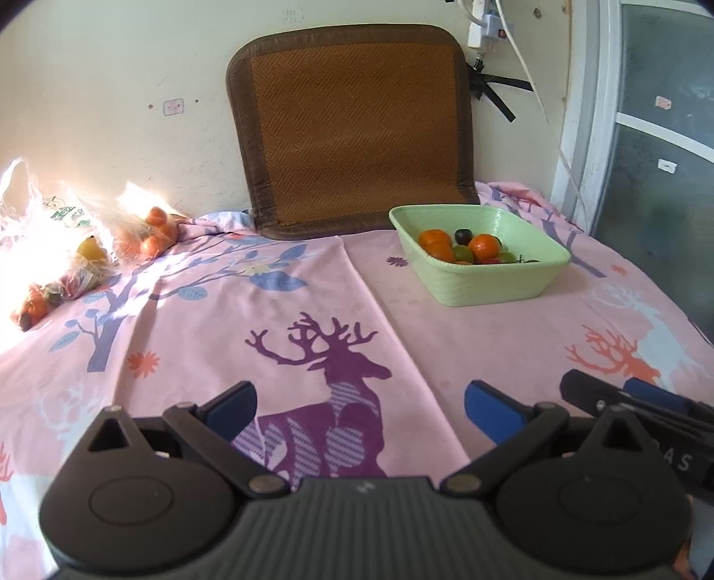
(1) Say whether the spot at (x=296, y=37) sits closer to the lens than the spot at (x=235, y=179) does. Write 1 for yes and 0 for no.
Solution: 1
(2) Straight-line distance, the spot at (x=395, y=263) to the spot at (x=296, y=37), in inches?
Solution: 14.6
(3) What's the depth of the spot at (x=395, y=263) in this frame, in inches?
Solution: 15.3
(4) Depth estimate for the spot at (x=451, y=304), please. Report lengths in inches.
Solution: 12.4
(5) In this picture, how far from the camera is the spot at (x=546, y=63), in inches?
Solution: 18.3
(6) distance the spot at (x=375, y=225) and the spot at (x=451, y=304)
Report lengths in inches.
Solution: 8.5
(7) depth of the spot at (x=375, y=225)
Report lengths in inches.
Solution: 19.0
